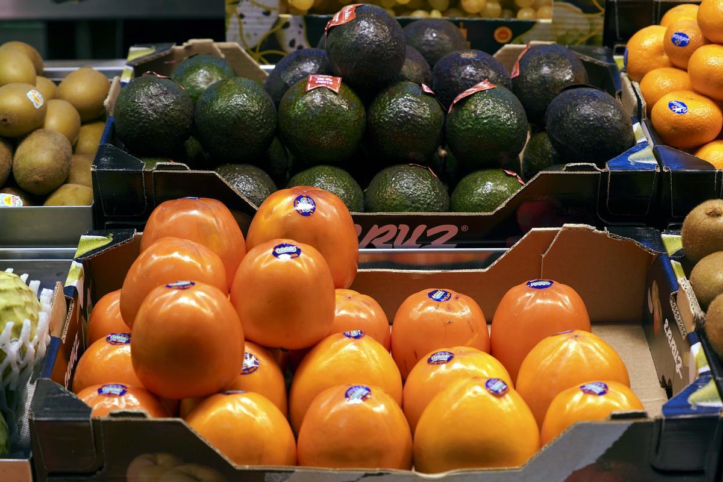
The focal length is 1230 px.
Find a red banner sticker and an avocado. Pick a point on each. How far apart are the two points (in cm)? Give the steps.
Red banner sticker: at (472, 91), depth ≈ 95.0 cm
Avocado: at (366, 49), depth ≈ 93.4 cm
Gap in the image plane ≈ 8.7 cm
Depth gap = 95.0 - 93.4 = 1.6 cm
Total distance = √(gap in the image plane² + depth gap²) = √(8.7² + 1.6²) = 8.8 cm
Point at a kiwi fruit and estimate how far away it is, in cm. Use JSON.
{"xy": [42, 162], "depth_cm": 100.2}
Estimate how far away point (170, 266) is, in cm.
73.0
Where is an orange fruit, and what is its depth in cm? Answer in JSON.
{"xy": [475, 428], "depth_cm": 68.2}
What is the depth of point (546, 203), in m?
0.903
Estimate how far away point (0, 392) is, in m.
0.765
